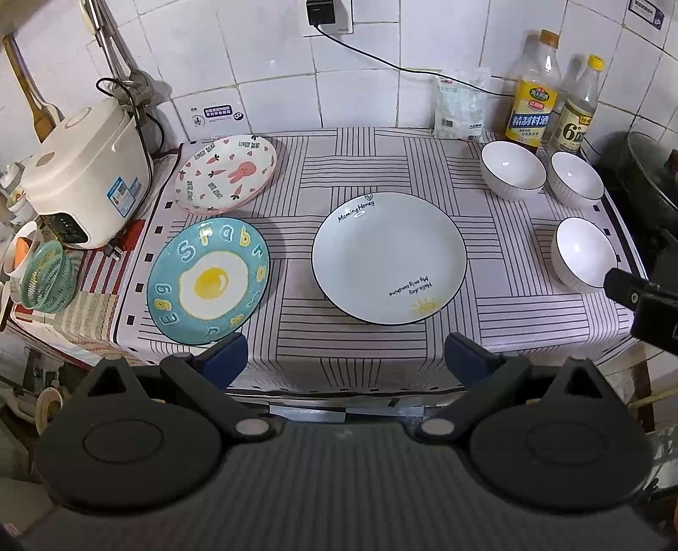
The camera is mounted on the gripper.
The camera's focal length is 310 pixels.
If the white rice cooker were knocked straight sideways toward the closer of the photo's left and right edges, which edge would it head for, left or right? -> left
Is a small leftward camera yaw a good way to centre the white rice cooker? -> yes
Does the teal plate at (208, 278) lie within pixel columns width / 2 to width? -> no
